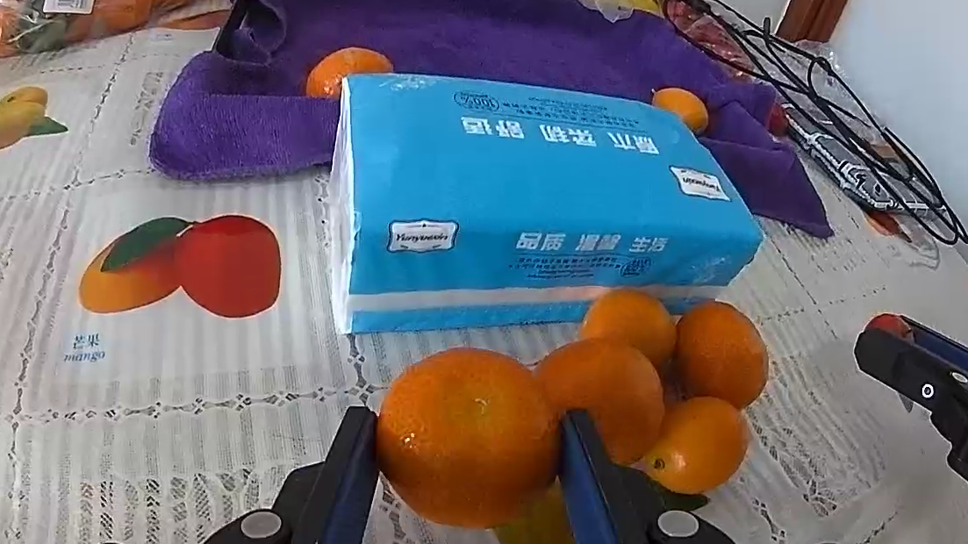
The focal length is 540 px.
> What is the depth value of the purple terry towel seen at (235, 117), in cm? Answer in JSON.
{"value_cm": 20}
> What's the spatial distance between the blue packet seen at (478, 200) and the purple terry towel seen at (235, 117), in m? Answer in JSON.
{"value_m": 0.12}
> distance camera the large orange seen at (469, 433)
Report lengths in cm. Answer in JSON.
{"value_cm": 10}
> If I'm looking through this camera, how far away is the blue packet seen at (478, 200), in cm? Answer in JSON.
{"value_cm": 15}
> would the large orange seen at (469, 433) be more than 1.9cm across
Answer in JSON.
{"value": true}
